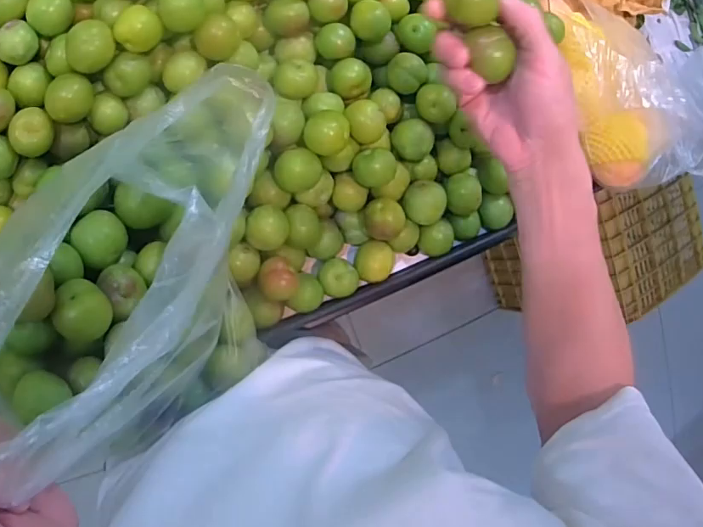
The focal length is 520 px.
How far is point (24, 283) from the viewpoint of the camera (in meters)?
0.191

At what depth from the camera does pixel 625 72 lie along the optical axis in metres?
0.401

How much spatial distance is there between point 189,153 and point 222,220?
136 millimetres

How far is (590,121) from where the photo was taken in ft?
1.675

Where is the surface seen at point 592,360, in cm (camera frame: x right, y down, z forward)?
(17.9, 7.2, 35.1)

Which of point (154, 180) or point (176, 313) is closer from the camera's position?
point (176, 313)

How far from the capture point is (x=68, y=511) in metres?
0.235

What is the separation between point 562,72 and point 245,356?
0.307m

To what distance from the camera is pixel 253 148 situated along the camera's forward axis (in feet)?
0.882

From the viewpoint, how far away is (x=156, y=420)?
0.337m

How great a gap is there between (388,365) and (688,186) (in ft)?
3.204

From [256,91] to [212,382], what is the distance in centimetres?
21.7

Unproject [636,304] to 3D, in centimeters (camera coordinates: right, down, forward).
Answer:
(64.9, 9.7, 105.0)

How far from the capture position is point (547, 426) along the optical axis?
15.27 inches

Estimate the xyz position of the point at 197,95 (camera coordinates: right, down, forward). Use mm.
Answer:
(-78, -87, 250)

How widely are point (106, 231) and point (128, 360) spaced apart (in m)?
0.140

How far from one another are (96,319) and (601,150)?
49.6cm

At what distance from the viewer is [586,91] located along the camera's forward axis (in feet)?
1.658

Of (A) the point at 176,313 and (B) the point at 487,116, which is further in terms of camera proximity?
(B) the point at 487,116

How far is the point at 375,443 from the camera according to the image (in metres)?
0.329
